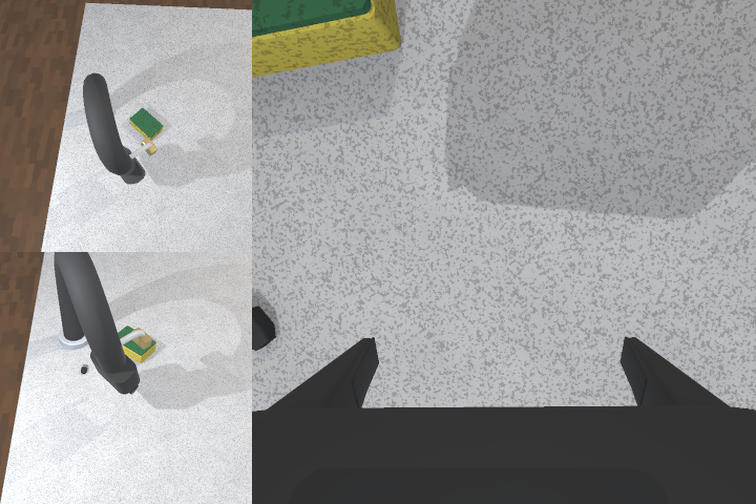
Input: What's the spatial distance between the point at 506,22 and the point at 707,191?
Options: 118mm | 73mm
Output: 118mm
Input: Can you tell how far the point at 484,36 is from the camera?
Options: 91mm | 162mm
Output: 162mm
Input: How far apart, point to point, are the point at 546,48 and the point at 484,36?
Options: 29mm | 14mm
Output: 29mm
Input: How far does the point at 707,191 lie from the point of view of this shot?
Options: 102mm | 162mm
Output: 162mm
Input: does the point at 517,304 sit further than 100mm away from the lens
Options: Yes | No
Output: Yes
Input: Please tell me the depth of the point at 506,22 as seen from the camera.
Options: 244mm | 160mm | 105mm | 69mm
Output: 160mm
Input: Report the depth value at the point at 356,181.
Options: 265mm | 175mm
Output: 175mm
